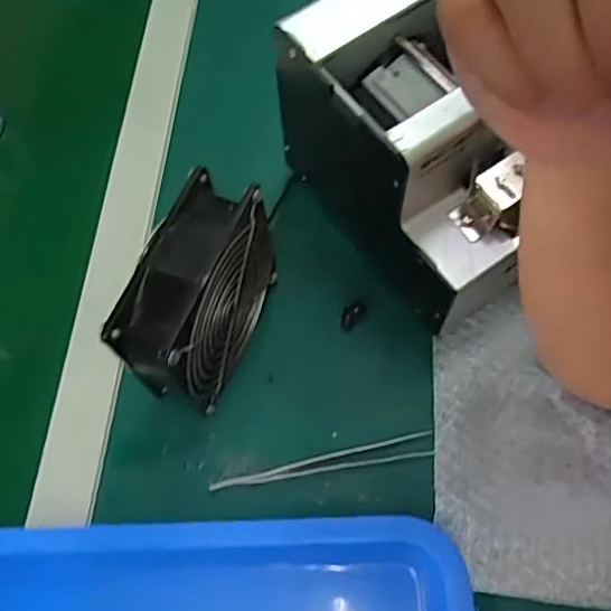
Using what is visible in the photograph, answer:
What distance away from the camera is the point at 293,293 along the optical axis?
17.94 inches

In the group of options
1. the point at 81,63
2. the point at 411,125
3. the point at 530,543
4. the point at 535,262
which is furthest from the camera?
the point at 81,63

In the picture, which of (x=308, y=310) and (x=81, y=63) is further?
(x=81, y=63)

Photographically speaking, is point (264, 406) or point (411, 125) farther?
point (264, 406)

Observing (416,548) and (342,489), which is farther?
(342,489)

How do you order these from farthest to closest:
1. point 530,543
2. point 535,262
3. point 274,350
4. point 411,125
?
1. point 274,350
2. point 530,543
3. point 411,125
4. point 535,262

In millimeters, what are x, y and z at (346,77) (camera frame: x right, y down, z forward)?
(24, -135, 378)

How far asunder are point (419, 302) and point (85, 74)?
852 mm

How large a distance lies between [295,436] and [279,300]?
0.098 m

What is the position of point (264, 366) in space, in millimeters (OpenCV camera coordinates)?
(-28, 42, 436)

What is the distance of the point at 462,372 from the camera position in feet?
1.389

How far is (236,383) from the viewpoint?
1.420 feet

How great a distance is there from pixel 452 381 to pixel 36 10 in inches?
34.89

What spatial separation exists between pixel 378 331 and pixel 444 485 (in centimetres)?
11.1

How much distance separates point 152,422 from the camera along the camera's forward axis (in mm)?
427

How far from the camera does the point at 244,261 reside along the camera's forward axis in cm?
38.0

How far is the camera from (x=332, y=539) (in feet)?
1.206

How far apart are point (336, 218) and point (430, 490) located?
0.202 m

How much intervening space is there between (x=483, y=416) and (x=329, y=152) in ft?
0.706

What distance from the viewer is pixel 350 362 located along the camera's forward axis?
1.437 ft

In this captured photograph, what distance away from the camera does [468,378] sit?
1.382 ft

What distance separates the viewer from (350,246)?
1.521 feet

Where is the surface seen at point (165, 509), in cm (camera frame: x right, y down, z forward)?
(-9.0, 13.1, 40.8)
